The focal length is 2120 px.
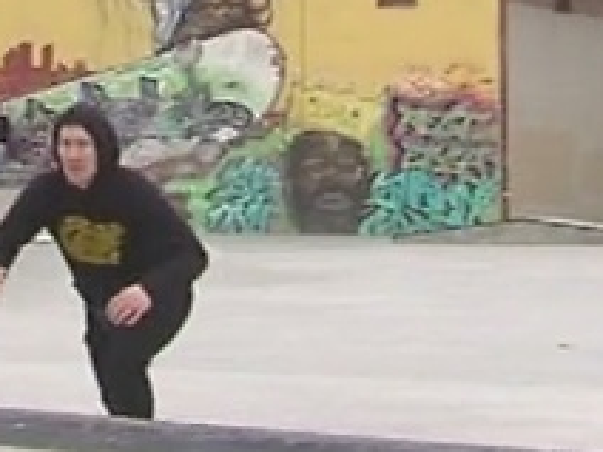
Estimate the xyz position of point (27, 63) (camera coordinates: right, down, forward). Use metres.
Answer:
(-4.87, -2.88, 37.38)

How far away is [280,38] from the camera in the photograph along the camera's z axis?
115ft

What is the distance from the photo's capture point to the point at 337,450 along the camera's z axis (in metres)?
2.41

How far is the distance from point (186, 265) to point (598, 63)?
3045cm

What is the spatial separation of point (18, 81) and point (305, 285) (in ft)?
57.4

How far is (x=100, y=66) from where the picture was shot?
3658cm

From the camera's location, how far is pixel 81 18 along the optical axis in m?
36.7

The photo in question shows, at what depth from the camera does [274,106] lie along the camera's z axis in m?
35.2

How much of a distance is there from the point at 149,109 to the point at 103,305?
29656 mm

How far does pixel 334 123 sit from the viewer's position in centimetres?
3455

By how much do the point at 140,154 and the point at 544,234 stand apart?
7983mm

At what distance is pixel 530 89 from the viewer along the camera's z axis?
34.3 m

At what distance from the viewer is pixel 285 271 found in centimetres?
2328

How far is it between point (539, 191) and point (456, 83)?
8.01ft

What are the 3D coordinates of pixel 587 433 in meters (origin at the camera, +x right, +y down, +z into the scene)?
(1.23, 0.89, 9.34)

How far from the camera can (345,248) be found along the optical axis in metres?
29.6

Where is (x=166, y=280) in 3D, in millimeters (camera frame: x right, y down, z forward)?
(-422, 170, 6628)

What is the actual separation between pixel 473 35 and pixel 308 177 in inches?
148
